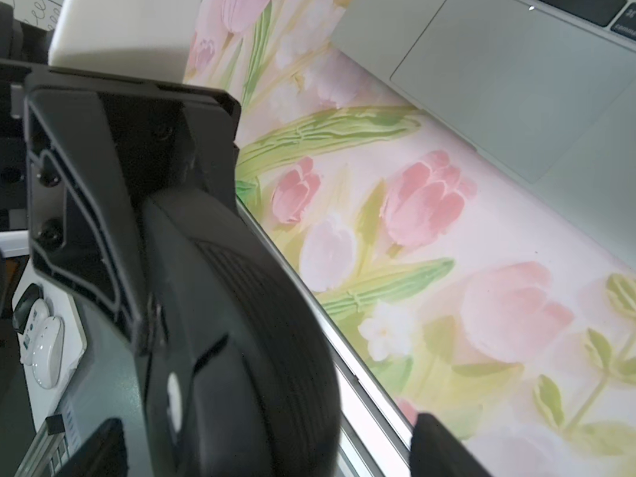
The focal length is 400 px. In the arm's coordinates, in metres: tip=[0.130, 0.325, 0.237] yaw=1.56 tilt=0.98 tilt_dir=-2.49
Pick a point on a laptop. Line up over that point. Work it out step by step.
Laptop: at (602, 16)
Where the gripper would land: (501, 367)
Error right in the image ≈ 0.083 m
Error up in the image ≈ 0.195 m
Image right, in the arm's axes = (cos(yaw), sin(yaw)) = (cos(1.56), sin(1.56)) = (0.011, 1.000)
Image up, in the arm's axes = (-sin(yaw), cos(yaw)) = (-1.000, 0.011)
Move = error right * image right + error up * image up = 0.083 * (0.011, 1.000) + 0.195 * (-1.000, 0.011) = (-0.194, 0.085) m
Goal = tip + move = (0.130, 0.325) + (-0.194, 0.085) = (-0.064, 0.410) m
Length of the move = sqrt((-0.194)^2 + 0.085^2) = 0.212 m
Lined up already (within 0.02 m)? 0.212 >= 0.02, so no
